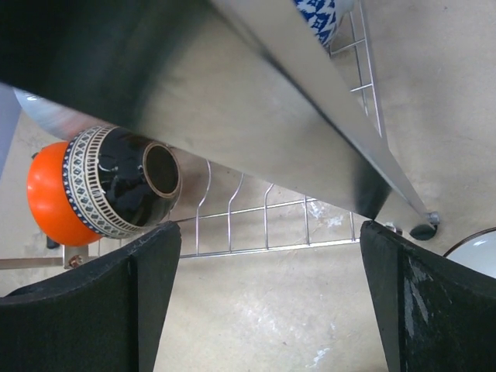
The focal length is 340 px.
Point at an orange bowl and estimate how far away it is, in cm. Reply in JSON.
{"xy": [59, 222], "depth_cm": 31.6}
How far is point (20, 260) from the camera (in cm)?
34.0
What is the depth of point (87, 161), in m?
0.276
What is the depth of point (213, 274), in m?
0.371
